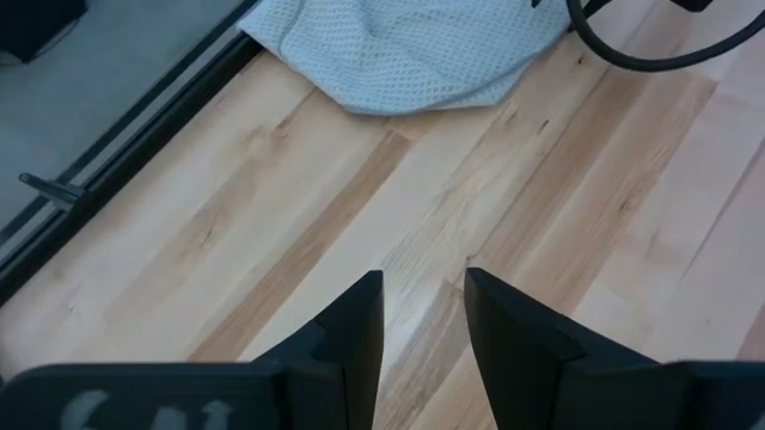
Question: As the gripper's camera sees it, which way, up or down, to aim at the light grey towel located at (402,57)? Reply in plain English.
Answer: Up from the camera's view.

Question: would 10 centimeters of forward travel leave the gripper short of the light grey towel
Return a boolean.
Answer: true

